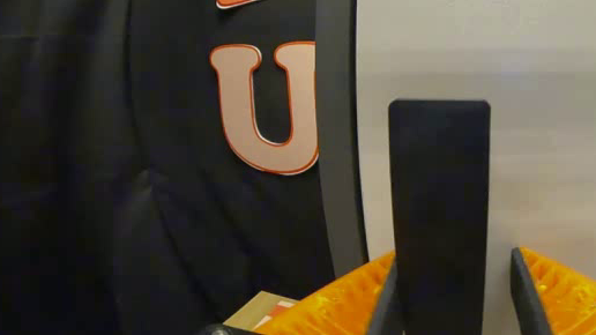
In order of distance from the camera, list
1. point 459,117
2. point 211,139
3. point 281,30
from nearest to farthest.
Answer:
point 459,117, point 281,30, point 211,139

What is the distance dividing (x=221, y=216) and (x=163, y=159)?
0.22m

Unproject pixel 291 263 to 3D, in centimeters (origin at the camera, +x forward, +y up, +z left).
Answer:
(88.7, -26.0, 3.1)

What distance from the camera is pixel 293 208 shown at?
2.714ft

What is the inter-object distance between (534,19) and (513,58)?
0.02m

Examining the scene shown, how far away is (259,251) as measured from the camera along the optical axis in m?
0.92

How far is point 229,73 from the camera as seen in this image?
79.6 centimetres

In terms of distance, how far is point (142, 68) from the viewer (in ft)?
2.97

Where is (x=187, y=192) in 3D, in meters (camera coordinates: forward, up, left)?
(0.949, -0.081, 0.288)

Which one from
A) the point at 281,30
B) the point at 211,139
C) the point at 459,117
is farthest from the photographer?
the point at 211,139

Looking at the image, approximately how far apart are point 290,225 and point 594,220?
748mm

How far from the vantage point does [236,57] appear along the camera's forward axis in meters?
0.78

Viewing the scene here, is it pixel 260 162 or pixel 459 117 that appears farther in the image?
pixel 260 162

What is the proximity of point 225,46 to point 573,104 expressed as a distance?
30.12 inches

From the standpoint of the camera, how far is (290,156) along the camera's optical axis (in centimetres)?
78.4

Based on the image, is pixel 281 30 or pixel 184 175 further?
pixel 184 175

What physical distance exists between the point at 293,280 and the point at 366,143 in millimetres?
817

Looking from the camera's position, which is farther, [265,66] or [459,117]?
[265,66]

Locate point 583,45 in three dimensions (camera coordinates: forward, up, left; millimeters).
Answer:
(105, 51, -106)

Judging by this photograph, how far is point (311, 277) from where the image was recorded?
87.5cm

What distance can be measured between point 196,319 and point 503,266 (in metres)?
1.04

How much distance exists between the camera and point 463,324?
5.10 inches

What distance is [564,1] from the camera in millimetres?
103
